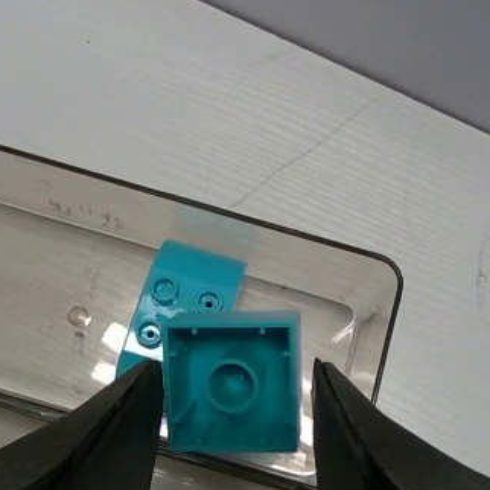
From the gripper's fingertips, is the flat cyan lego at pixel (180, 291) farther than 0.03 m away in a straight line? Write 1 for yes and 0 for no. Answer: 1
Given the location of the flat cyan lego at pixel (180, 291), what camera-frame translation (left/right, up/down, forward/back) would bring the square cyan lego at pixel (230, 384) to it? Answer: Left: 0.020 m / up: 0.027 m / forward: 0.047 m
